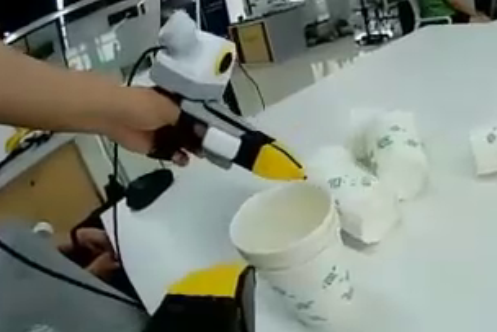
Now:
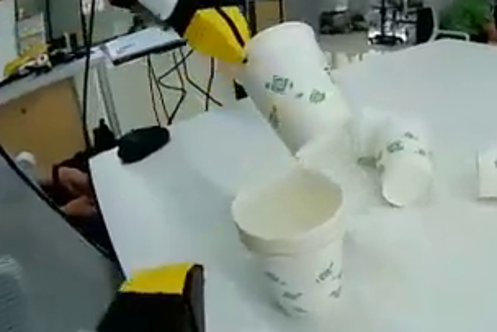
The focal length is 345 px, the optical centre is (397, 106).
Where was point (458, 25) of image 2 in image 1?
[436, 10]
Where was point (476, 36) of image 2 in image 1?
[457, 17]
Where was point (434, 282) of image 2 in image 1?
[443, 267]
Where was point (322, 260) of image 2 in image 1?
[324, 266]
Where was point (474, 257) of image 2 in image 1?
[481, 236]
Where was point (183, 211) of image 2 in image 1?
[197, 245]
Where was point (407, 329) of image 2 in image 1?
[424, 319]
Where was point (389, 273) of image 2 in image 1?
[399, 267]
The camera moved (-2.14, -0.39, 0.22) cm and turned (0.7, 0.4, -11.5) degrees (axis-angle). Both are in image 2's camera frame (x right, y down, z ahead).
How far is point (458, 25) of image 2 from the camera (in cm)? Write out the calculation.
Same point in image 1: (436, 10)
Lens distortion: small
Without the rotation = (436, 10) rotated by (-0.7, -0.4, 11.5) degrees = (451, 24)
Disparity in x = 451 - 458 = -7 px, too small to triangulate
Depth by eye ~ 252.8 cm
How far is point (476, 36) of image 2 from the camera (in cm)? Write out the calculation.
Same point in image 1: (457, 17)
Lens distortion: small
Without the rotation = (457, 17) rotated by (-0.7, -0.4, 11.5) degrees = (470, 35)
Disparity in x = 470 - 476 = -6 px, too small to triangulate
Depth by eye ~ 252.7 cm
